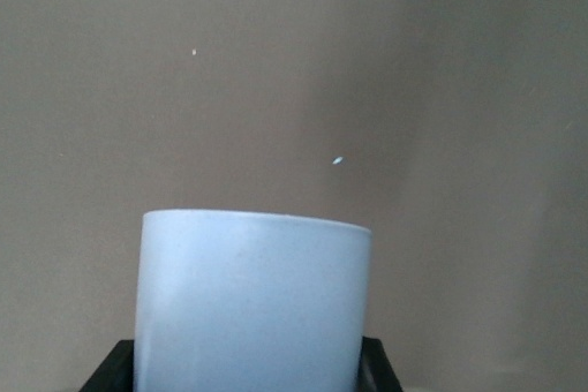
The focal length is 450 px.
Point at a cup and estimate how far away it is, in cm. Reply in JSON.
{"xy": [249, 309], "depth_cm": 10.9}
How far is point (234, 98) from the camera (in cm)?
38.4
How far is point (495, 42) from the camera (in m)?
0.395
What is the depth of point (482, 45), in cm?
39.5
